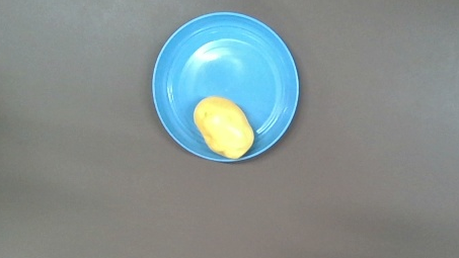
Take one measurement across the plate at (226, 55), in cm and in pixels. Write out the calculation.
Real span ≈ 20.0 cm
Edge pixels: (152, 87), (298, 87)
Span in pixels = 298 − 152 = 146 px
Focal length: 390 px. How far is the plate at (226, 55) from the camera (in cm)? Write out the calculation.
Distance from the camera = focal length × real span / span in pixels = 390 × 20.0 / 146 = 53.4 cm
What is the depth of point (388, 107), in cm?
55.6
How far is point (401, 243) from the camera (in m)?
0.60
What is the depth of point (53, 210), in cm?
59.6
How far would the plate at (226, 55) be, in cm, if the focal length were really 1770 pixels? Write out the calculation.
Distance from the camera = focal length × real span / span in pixels = 1770 × 20.0 / 146 = 242.5 cm
